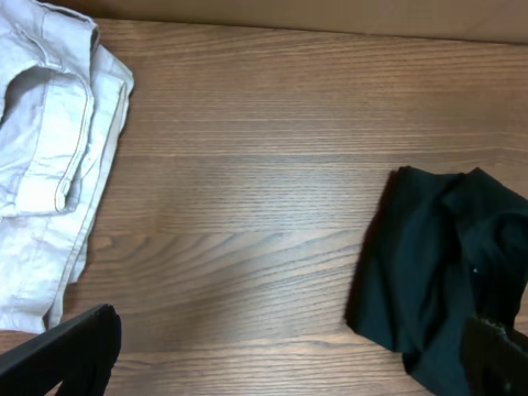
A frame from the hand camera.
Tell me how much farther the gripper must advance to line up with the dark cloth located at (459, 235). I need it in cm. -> 28.0 cm
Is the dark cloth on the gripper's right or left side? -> right
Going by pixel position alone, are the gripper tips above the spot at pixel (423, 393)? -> yes
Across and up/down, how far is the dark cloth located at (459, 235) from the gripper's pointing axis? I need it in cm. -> 19.2 cm to the right / 14.7 cm down
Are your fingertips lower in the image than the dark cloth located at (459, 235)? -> yes
